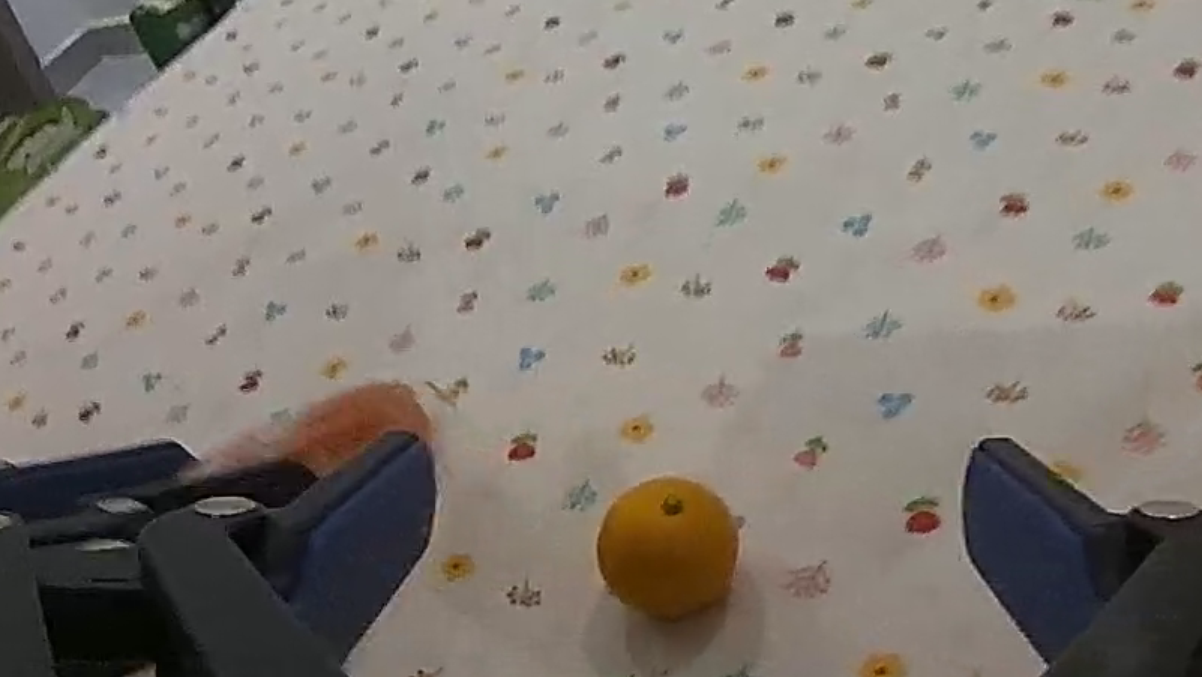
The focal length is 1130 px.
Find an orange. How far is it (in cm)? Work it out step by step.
Location: (670, 544)
Edge pixels: (596, 550), (740, 550)
Span in pixels = 740 − 596 = 144 px
Physical span ≈ 2.5 cm
Distance from the camera = focal length × physical span / span in pixels = 1130 × 2.5 / 144 = 19.6 cm
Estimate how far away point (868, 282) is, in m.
0.25
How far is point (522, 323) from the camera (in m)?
0.27
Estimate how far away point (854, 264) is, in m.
0.25
